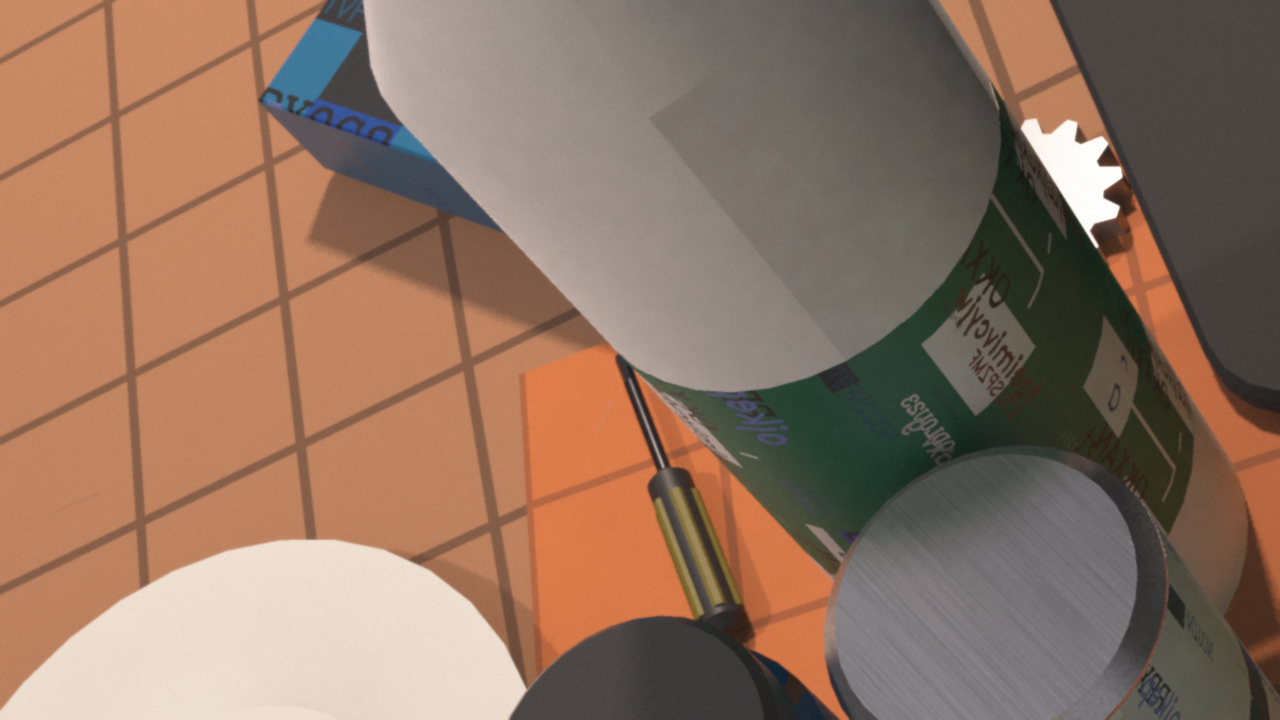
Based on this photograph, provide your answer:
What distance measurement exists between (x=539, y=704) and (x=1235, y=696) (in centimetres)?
13.0

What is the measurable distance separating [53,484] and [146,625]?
0.296 ft

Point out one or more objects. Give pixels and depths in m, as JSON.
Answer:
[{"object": "screwdriver", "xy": [687, 527], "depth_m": 0.651}]

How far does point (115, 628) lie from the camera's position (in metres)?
0.727

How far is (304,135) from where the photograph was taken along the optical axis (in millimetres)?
782

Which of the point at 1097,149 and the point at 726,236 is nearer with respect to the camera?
the point at 726,236

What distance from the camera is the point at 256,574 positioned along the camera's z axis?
2.337 feet

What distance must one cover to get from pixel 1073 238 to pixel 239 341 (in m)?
0.346

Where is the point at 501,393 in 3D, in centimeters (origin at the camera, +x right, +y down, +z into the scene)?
(-3.8, 0.9, 72.6)

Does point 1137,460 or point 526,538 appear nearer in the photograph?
point 1137,460

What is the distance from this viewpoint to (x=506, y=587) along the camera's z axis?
690 millimetres

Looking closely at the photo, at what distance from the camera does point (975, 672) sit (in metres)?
0.463

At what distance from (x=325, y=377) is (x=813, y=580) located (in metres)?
0.187

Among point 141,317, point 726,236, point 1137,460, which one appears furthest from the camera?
point 141,317

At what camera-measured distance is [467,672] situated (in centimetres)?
66.1

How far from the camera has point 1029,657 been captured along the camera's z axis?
460 mm

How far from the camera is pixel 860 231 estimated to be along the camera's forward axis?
1.473 ft

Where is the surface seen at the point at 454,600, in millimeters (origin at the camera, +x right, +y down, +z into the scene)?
(-48, 62, 673)
